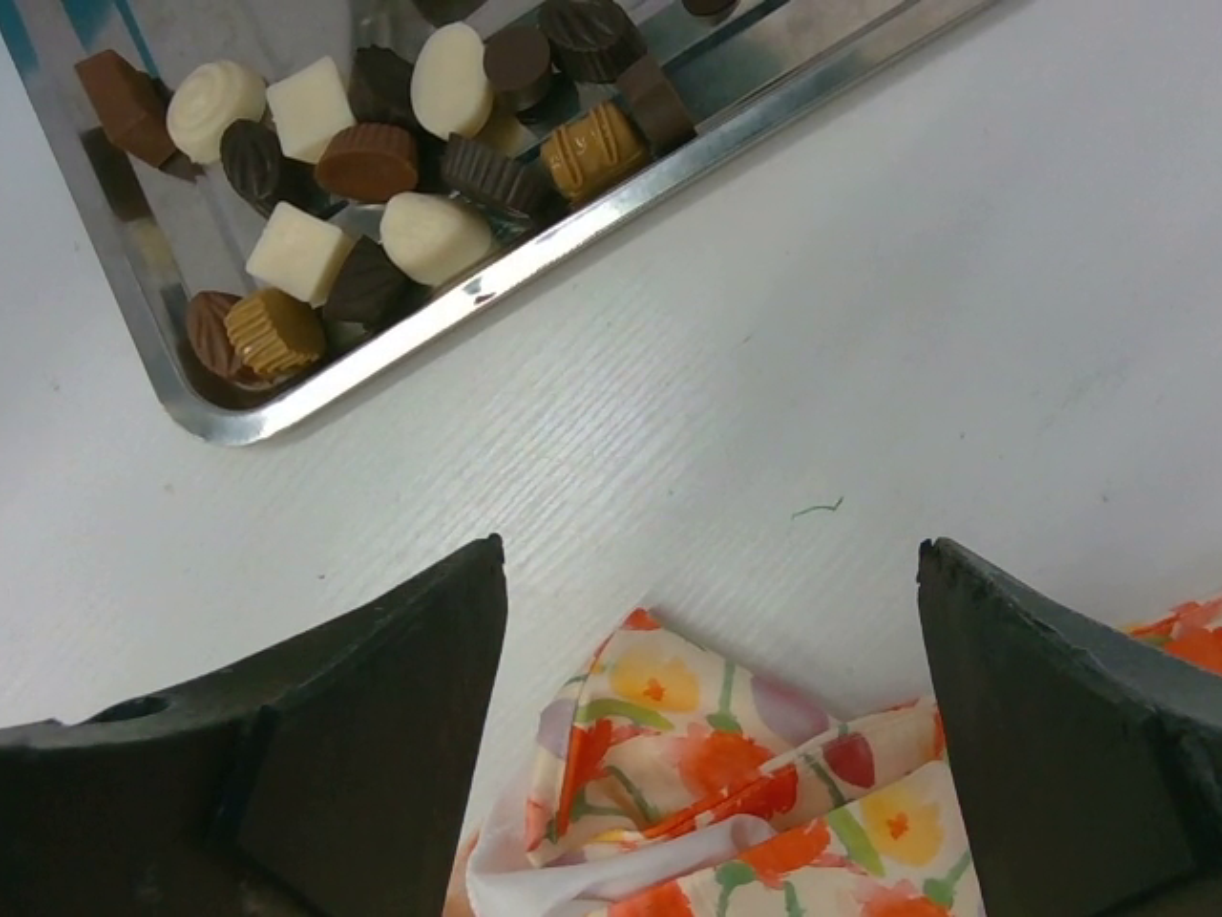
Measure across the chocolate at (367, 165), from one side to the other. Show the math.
Actual size: about 2.6 cm
Edge pixels: (367, 123), (367, 203)
Size in the image = 203 - 123 = 80 px
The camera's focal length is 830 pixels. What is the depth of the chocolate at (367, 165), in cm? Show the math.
Depth = focal length * actual size / size in the image = 830 * 2.6 / 80 = 27.0 cm
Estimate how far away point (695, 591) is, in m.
0.26
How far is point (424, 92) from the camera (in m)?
0.27
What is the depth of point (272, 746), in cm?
7.1
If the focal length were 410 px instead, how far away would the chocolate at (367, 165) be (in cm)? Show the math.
Depth = focal length * actual size / size in the image = 410 * 2.6 / 80 = 13.3 cm
